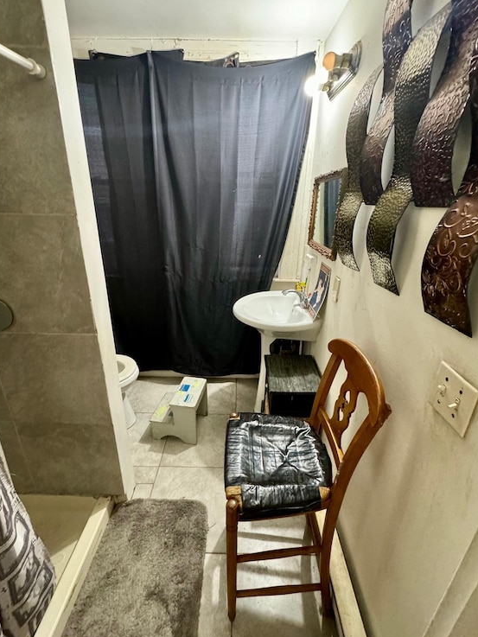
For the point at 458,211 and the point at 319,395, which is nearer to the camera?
the point at 458,211

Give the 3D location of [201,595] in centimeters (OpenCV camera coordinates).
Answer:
(-14, 106, 109)

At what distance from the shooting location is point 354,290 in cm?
118

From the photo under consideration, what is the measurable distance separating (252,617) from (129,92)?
2706mm

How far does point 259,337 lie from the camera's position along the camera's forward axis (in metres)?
2.22

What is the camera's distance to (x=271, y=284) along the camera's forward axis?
6.96 feet

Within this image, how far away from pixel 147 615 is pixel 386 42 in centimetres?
206

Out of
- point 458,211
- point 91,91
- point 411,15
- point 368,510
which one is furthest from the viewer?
point 91,91

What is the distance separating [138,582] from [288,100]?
8.47ft

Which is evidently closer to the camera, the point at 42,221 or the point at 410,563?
the point at 410,563

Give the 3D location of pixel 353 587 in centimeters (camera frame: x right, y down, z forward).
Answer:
(41, 97, 104)

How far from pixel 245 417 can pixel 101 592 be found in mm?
841

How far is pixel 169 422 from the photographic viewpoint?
69.0 inches

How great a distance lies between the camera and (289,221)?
77.5 inches

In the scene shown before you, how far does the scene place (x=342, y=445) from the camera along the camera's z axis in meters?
1.27

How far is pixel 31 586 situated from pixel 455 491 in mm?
1212

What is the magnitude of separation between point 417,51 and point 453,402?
849 millimetres

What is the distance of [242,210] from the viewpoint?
1.92m

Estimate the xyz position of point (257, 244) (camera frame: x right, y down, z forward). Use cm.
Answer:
(13, -54, 200)

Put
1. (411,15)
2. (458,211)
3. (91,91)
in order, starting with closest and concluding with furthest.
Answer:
(458,211)
(411,15)
(91,91)

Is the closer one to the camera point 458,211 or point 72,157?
point 458,211

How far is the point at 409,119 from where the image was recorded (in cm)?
72

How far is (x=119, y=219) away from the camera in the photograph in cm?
196
